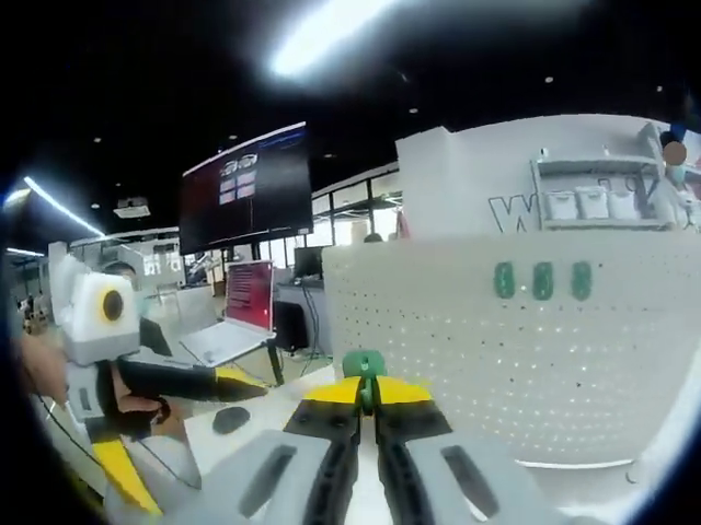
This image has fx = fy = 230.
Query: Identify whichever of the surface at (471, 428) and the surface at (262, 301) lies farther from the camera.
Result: The surface at (262, 301) is the more distant one.
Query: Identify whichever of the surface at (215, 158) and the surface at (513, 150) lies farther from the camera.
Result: The surface at (513, 150) is the more distant one.
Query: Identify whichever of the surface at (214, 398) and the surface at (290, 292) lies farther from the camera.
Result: The surface at (290, 292) is the more distant one.
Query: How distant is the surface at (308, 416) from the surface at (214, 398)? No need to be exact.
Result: I'd say 6 inches.
